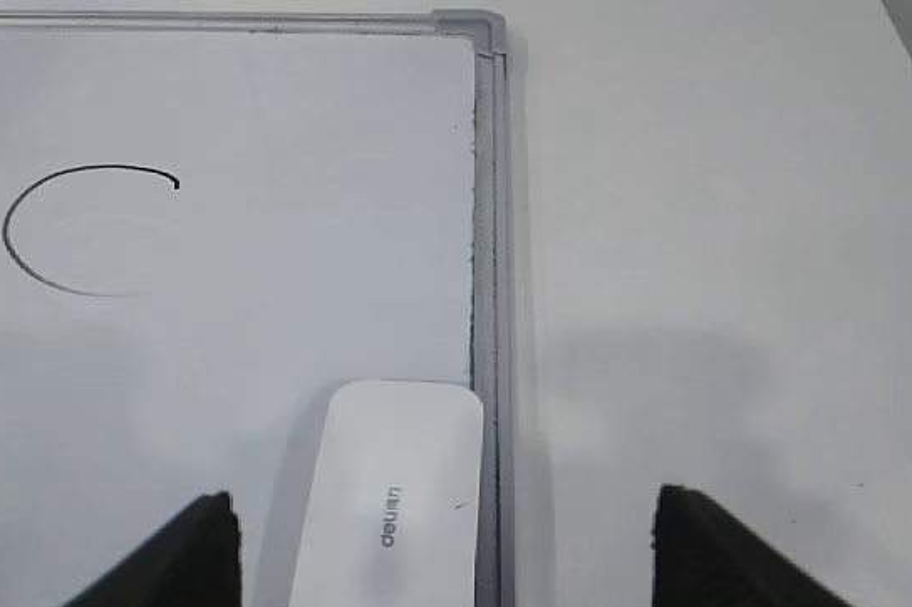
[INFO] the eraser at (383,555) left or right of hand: Left.
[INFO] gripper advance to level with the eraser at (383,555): 12.8 cm.
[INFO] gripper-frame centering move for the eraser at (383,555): Left: 1.8 cm / down: 9.8 cm.
